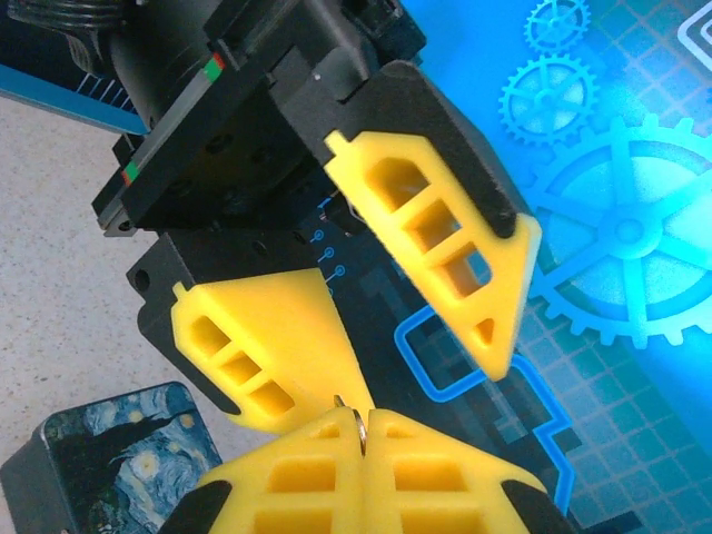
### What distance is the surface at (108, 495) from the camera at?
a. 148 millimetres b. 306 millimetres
b

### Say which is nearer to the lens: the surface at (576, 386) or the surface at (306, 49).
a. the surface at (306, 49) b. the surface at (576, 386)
a

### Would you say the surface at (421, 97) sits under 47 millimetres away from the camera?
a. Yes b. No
b

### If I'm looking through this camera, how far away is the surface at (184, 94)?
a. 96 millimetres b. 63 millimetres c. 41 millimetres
a

